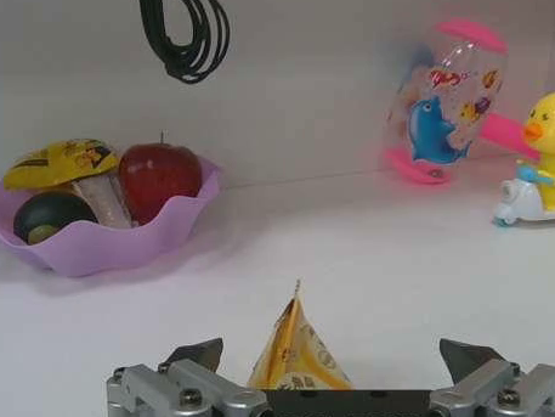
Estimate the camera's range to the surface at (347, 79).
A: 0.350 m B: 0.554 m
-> B
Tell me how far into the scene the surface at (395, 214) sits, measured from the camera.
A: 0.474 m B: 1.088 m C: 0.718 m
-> A
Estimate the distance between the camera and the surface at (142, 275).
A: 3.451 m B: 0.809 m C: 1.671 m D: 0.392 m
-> D
